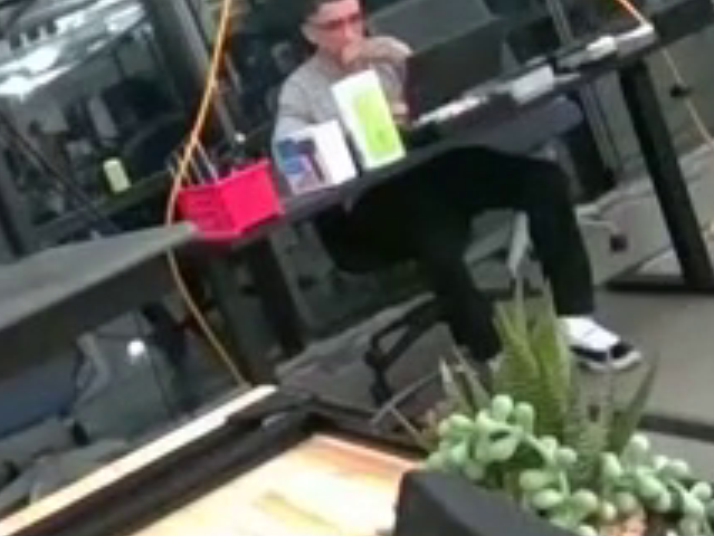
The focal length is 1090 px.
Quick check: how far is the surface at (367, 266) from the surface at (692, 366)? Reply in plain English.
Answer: In the real scene, the surface at (367, 266) and the surface at (692, 366) are separated by 87.3 cm, point to point.
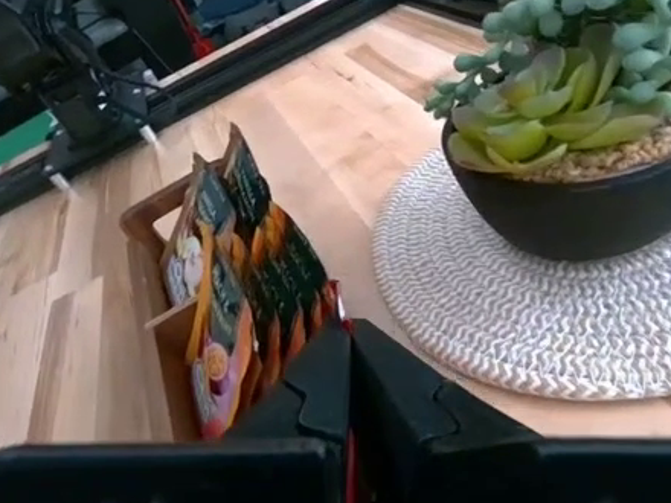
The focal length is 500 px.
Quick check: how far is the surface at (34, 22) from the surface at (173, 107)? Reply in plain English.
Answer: In the real scene, the surface at (34, 22) and the surface at (173, 107) are separated by 14.5 cm, point to point.
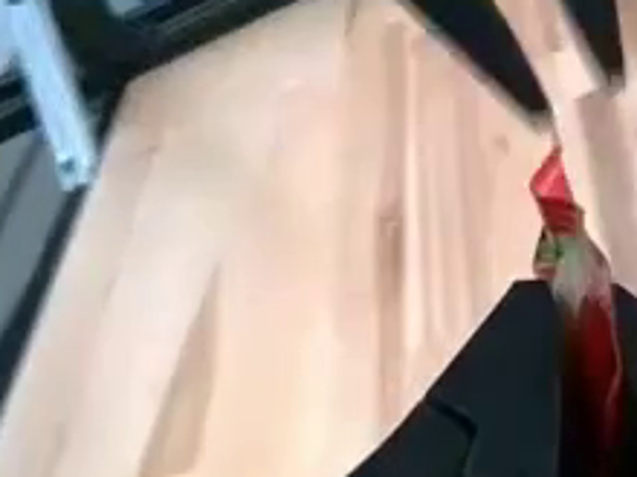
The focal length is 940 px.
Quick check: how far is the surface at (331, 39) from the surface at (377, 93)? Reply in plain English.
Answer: In the real scene, the surface at (331, 39) and the surface at (377, 93) are separated by 8.8 cm, point to point.
